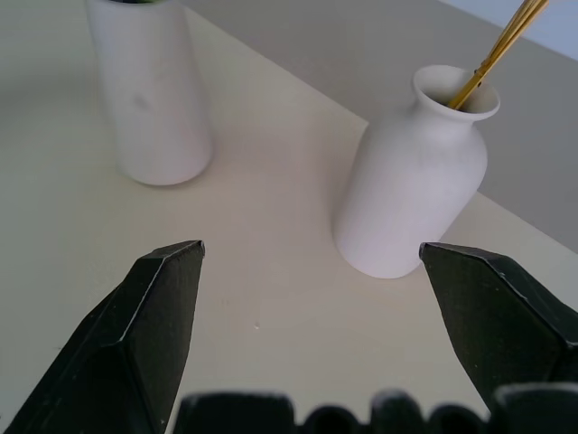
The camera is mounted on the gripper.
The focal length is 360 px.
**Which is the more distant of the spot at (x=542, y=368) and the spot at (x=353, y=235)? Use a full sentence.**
Ranking the spot at (x=542, y=368) and the spot at (x=353, y=235) by depth, the farther comes out as the spot at (x=353, y=235).

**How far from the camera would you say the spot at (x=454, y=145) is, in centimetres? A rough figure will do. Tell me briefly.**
The spot at (x=454, y=145) sits 19cm from the camera.

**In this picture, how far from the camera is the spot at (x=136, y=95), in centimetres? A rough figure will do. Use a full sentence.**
The z-distance from the camera to the spot at (x=136, y=95) is 24cm.

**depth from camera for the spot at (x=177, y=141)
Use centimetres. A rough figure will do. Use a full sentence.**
The camera sees the spot at (x=177, y=141) at a depth of 27cm.

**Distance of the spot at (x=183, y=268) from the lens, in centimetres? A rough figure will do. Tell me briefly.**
From the lens, the spot at (x=183, y=268) is about 9cm away.

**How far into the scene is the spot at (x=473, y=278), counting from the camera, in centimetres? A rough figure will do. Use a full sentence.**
The range from the camera to the spot at (x=473, y=278) is 8cm.

